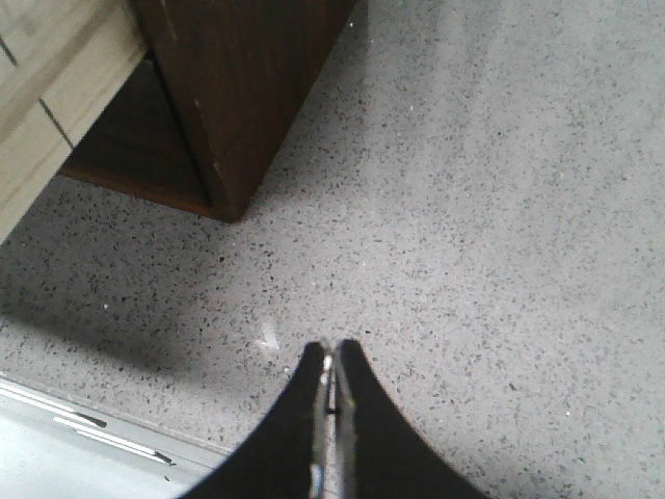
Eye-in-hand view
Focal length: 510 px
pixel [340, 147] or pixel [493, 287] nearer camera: Pixel [493, 287].
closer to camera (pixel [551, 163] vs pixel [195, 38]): Pixel [195, 38].
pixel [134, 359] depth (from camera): 0.25 m.
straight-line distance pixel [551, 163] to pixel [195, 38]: 0.22 m.
